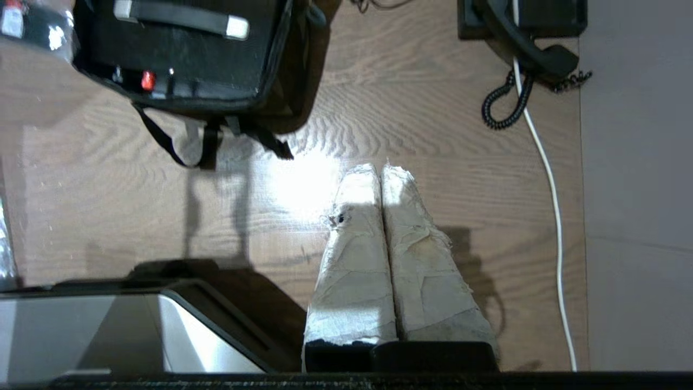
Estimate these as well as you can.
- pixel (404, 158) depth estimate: 630 mm
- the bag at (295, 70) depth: 553 mm
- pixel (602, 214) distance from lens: 574 mm
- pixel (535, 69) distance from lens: 585 mm
